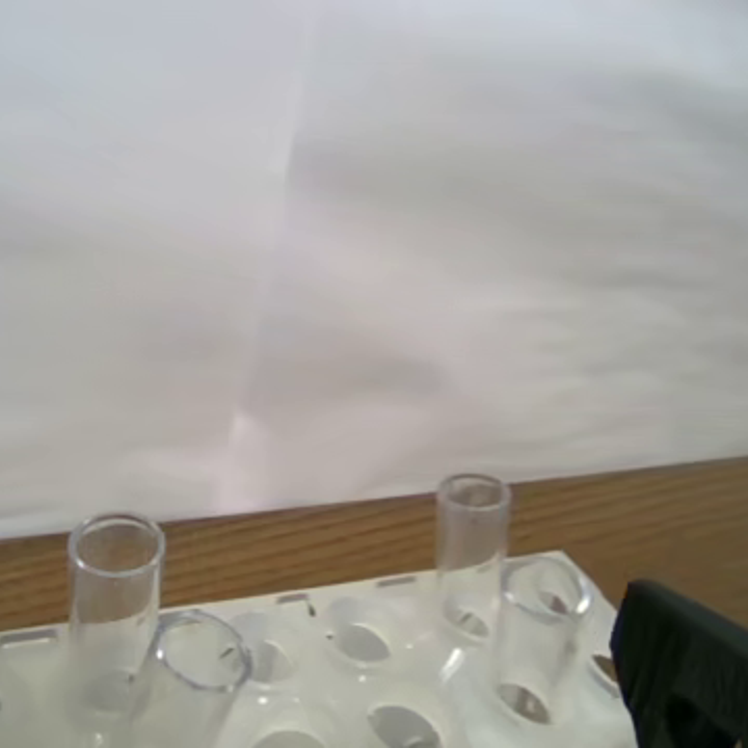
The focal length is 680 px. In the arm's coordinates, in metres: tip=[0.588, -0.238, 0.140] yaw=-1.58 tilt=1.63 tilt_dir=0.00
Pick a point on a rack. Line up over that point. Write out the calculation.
Rack: at (345, 645)
Spot straight below the gripper: below the image
Offset right in the image ≈ 0.021 m
Offset up in the image ≈ 0.051 m
Image right, in the arm's axes = (cos(yaw), sin(yaw)) = (cos(-1.58), sin(-1.58)) = (-0.009, -1.000)
Image up, in the arm's axes = (-sin(yaw), cos(yaw)) = (1.000, -0.009)
Move = offset right * image right + offset up * image up = 0.021 * (-0.009, -1.000) + 0.051 * (1.000, -0.009) = (0.051, -0.021) m
Target = tip + move = (0.588, -0.238) + (0.051, -0.021) = (0.639, -0.259) m
Length of the move = sqrt(0.051^2 + (-0.021)^2) = 0.055 m
Lined up to begin with (within 0.02 m)? 0.055 >= 0.02, so no
